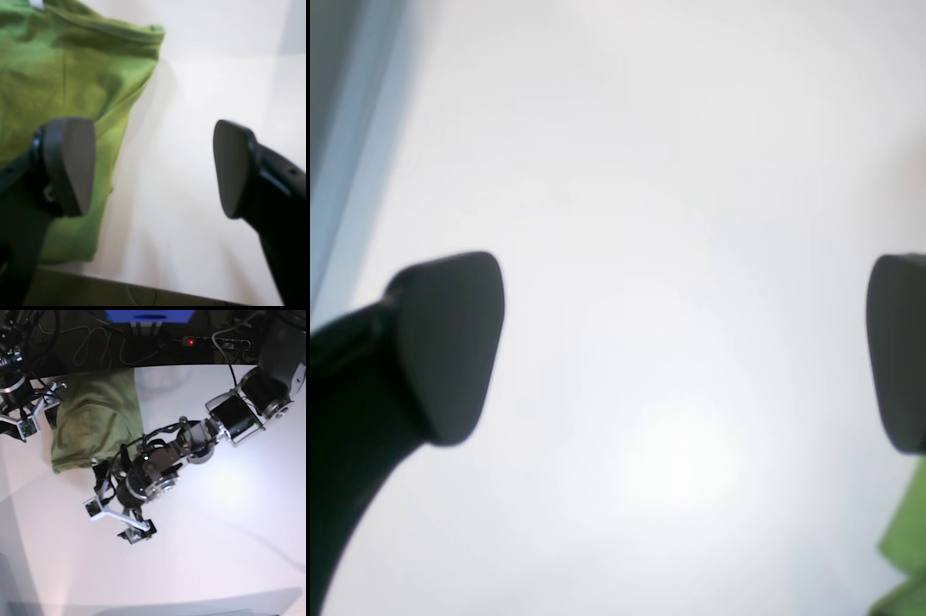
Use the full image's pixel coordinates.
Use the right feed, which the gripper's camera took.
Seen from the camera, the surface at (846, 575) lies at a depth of 17.7 cm.
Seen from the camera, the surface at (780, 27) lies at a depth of 22.2 cm.
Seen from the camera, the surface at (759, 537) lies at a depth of 20.2 cm.
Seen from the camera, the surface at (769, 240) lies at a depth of 21.5 cm.
